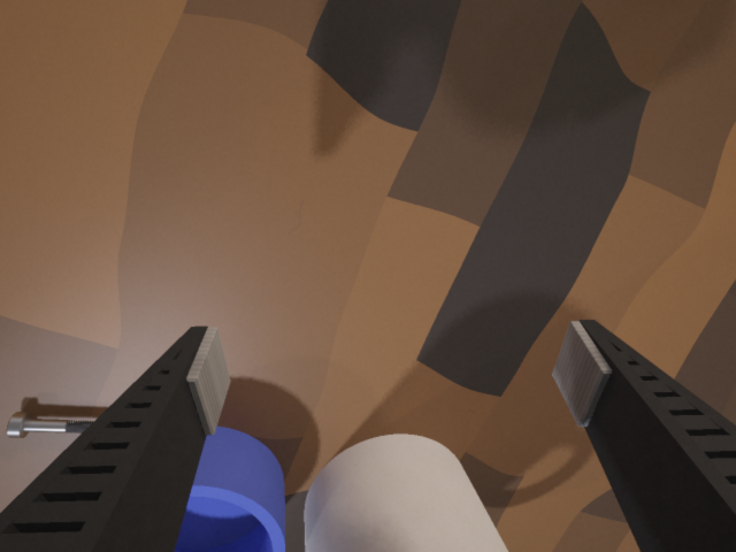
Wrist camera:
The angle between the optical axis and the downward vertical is 22°.
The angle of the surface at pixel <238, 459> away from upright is 1°.
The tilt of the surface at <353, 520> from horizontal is 89°.
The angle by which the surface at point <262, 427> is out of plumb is 90°.
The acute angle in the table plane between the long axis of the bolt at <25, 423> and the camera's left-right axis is 10°.
